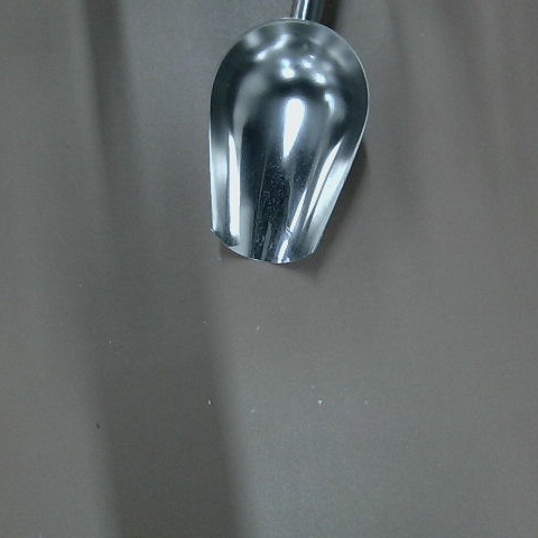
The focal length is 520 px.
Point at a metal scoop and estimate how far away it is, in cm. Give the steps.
Position in the image: (290, 92)
Edges: (210, 131), (362, 131)
Apparent size = 362 − 210 = 152 px
Physical size ≈ 9.5 cm
Depth = focal length × physical size / apparent size = 520 × 9.5 / 152 = 32.5 cm
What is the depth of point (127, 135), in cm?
35.4
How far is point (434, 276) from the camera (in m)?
0.346
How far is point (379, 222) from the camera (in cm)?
34.7
